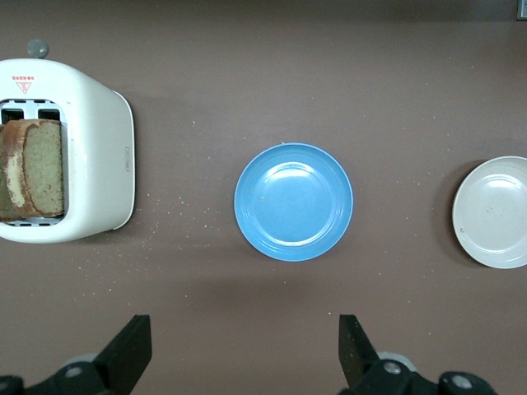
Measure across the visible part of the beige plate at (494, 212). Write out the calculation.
Real span ≈ 18.7 cm
Edge pixels: (489, 160), (489, 266)
Span in pixels = 266 - 160 = 106 px
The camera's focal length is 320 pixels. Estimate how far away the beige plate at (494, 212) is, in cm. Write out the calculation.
Depth = focal length * real span / span in pixels = 320 * 18.7 / 106 = 56.5 cm
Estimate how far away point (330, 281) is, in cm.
56.9
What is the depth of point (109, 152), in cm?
43.0
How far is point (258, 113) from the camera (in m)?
0.543
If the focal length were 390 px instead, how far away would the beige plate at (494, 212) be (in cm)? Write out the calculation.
Depth = focal length * real span / span in pixels = 390 * 18.7 / 106 = 68.8 cm
